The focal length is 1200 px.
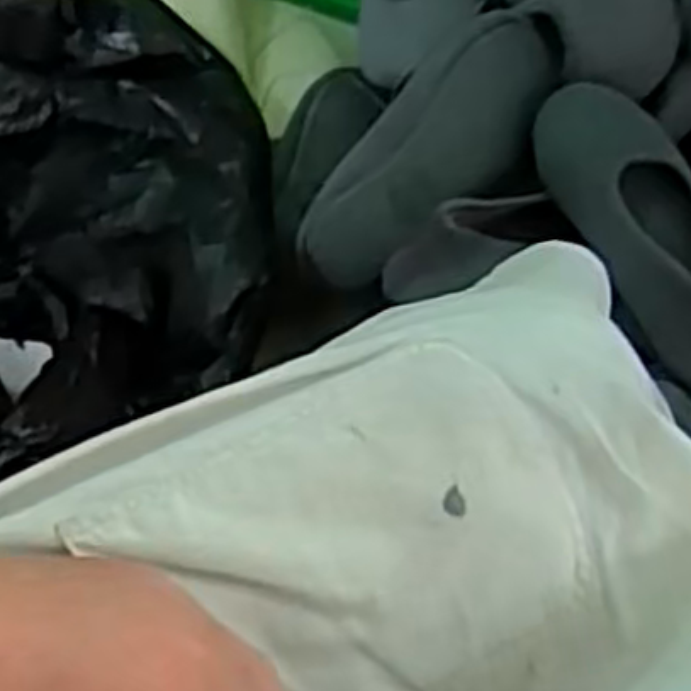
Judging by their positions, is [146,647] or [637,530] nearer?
[146,647]

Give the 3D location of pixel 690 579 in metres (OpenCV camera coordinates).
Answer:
(0.128, 0.087, 0.432)

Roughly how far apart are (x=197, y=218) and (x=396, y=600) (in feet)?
1.46

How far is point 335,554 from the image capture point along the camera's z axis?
1.265 ft

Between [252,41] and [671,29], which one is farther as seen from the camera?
[252,41]

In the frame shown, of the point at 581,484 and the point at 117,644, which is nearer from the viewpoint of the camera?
the point at 117,644

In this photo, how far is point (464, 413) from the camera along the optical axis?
400mm

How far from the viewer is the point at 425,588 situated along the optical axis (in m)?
0.38

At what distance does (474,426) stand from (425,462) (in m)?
0.02

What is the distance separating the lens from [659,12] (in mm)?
810

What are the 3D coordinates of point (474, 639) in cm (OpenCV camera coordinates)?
(4.4, 10.0, 40.1)

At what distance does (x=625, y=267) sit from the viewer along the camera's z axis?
75.2 cm

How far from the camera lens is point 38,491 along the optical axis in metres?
0.41

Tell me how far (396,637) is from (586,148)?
1.670 feet

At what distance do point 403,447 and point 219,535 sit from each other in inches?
2.63

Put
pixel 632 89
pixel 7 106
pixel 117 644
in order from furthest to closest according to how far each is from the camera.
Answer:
pixel 632 89 > pixel 7 106 > pixel 117 644

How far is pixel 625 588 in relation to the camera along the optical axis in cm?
42.3

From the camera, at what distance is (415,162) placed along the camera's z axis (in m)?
0.80

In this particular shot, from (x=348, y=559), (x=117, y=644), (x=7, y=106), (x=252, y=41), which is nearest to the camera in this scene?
(x=117, y=644)

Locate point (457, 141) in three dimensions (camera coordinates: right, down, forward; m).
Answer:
(0.076, -0.137, 0.815)

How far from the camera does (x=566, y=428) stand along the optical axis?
1.313 ft

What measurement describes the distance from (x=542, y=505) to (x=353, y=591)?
7.0 centimetres

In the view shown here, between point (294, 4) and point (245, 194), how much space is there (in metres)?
0.32
